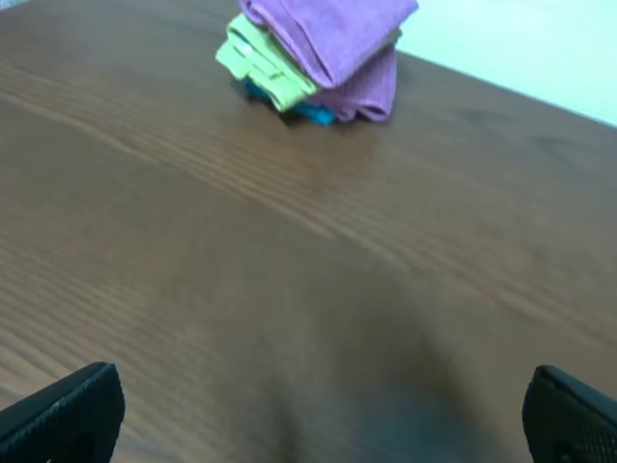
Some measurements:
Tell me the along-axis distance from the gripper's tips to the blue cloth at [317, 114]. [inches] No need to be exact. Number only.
14
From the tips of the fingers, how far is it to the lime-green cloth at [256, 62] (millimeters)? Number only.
345
